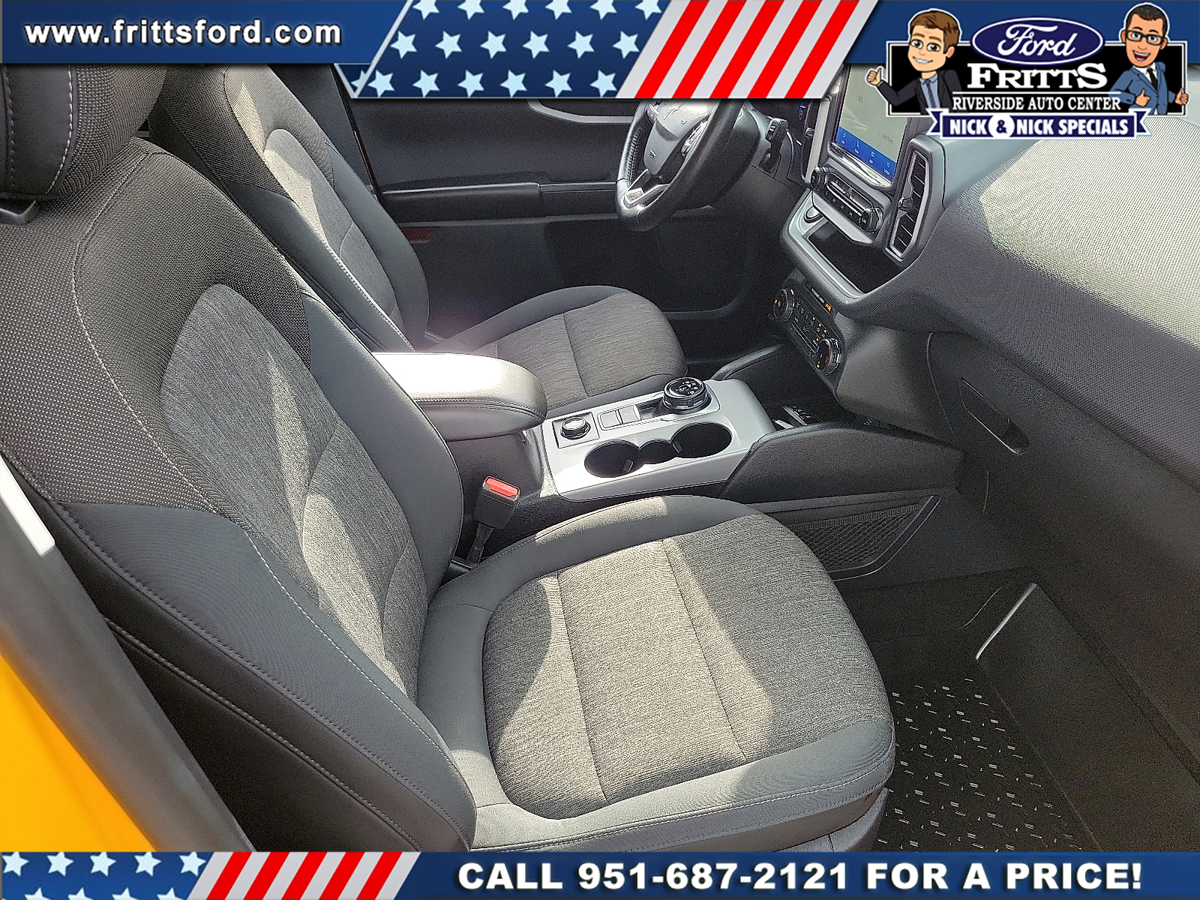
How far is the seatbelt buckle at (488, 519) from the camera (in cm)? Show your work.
Endpoints: (504, 481), (470, 567)
Physical span ≈ 11.1 cm
Apparent span = √((504 − 470)² + (567 − 481)²) = 92 px
Focal length ≈ 900 px
Distance = focal length × physical span ÷ apparent span = 900 × 11.1 ÷ 92 = 108.6 cm
